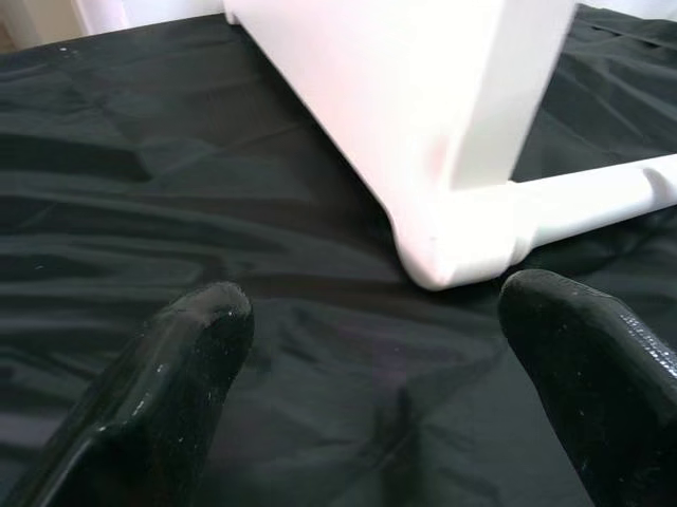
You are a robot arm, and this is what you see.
**Between point (432,185) and point (282,211), which is nearer the lens?**
Point (432,185).

**Camera distance of point (616,438), in millimetres? No need to be exact.**
65 millimetres.

**How far would I have to move to get from point (432,185) to point (616,438) in a straight line, in millimetres? No need to be exact.**
117 millimetres.

**Is point (584,263) nearer to the point the photo was taken from than point (641,415)?**
No.

